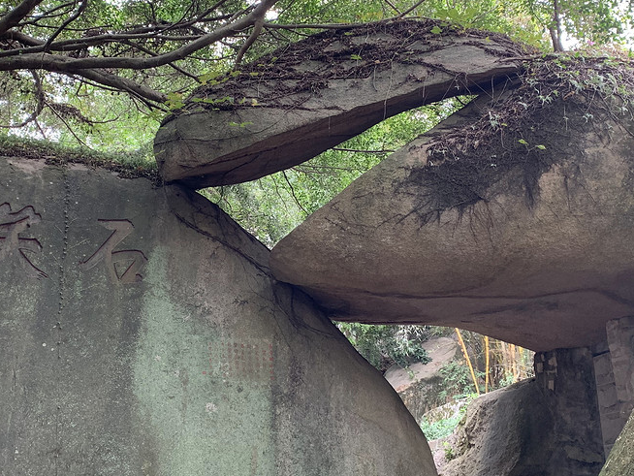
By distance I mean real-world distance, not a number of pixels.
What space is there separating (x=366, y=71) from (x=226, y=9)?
1.28 meters

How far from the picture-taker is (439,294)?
244 inches

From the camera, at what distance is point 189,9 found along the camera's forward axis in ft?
17.5

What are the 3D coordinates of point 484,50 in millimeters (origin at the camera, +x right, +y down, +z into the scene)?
(1327, -1493, 5807)

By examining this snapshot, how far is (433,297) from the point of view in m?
6.30

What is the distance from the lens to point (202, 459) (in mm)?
5114

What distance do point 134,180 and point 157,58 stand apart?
5.11ft

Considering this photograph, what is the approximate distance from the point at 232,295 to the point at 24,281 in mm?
1626

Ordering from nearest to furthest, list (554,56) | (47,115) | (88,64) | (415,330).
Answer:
(88,64) < (554,56) < (47,115) < (415,330)

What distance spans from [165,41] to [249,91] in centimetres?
82

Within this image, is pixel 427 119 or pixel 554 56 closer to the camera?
pixel 554 56

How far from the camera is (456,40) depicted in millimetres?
5910

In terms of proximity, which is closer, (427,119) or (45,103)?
(45,103)

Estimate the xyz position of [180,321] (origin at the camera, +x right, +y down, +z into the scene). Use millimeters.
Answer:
(-1046, 639, 5454)

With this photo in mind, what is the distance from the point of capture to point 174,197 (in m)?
5.90

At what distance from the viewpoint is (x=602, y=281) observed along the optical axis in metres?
6.02

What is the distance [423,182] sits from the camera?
5.62 metres

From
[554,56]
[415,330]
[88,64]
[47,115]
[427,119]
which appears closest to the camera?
[88,64]

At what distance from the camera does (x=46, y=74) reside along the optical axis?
686 cm

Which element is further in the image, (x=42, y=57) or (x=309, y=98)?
(x=309, y=98)

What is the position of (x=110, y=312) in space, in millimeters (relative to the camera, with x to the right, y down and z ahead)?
(-1523, 549, 5195)

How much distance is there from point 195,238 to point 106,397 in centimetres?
150

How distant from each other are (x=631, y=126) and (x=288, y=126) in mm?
2538
